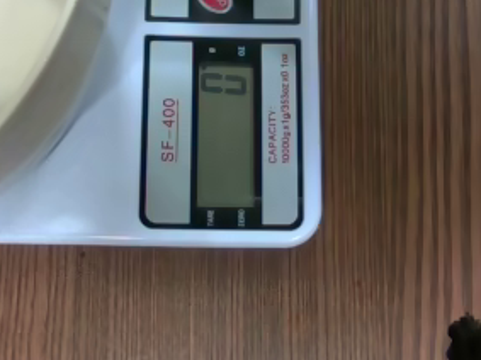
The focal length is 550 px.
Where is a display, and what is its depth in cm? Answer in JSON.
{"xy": [226, 78], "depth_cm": 19.6}
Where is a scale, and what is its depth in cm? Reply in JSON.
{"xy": [181, 167], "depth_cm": 19.1}
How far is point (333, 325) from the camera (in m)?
0.199
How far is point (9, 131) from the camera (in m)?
0.116
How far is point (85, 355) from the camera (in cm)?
20.4
